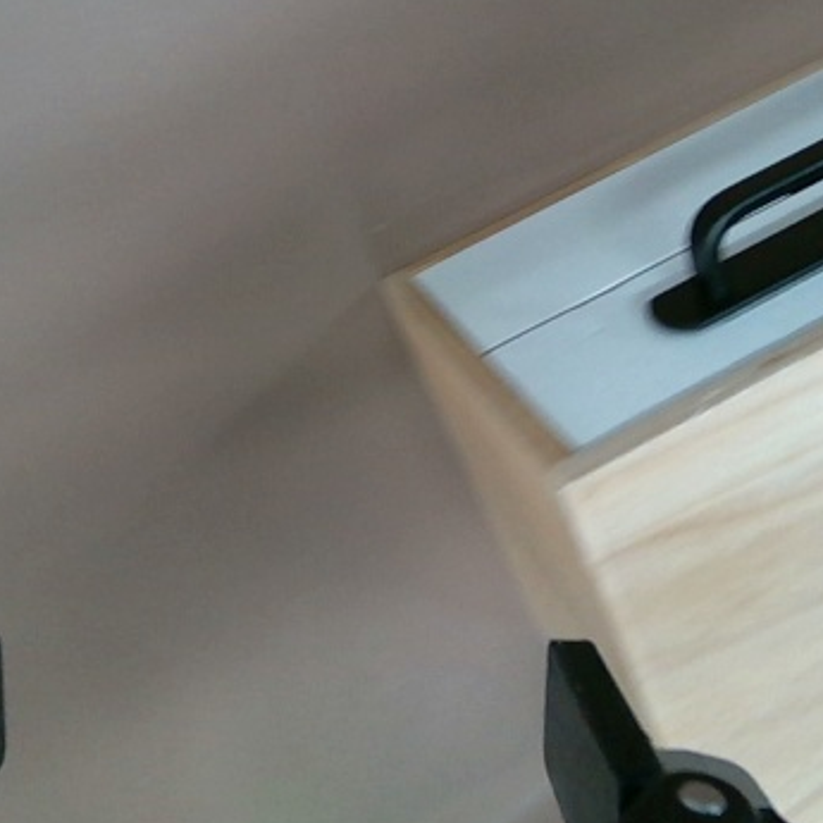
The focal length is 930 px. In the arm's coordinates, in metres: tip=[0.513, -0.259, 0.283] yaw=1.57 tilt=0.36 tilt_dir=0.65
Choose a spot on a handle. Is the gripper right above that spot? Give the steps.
Handle: at (724, 287)
Spot straight below the gripper: (171, 224)
Offset right in the picture ~ 0.180 m
Offset up in the picture ~ 0.005 m (as if seen from straight overhead; perspective puts the point's pixel below the landing spot)
Picture right, in the arm's axes = (cos(yaw), sin(yaw)) = (cos(1.57), sin(1.57)) = (0.001, 1.000)
Picture up, in the arm's axes = (-sin(yaw), cos(yaw)) = (-1.000, 0.001)
Move = offset right * picture right + offset up * picture up = 0.180 * (0.001, 1.000) + 0.005 * (-1.000, 0.001) = (-0.005, 0.180) m
Target = tip + move = (0.513, -0.259) + (-0.005, 0.180) = (0.508, -0.079) m
Distance to move = sqrt((-0.005)**2 + 0.180**2) = 0.180 m
Lined up (within 0.02 m)? 0.180 >= 0.02, so no
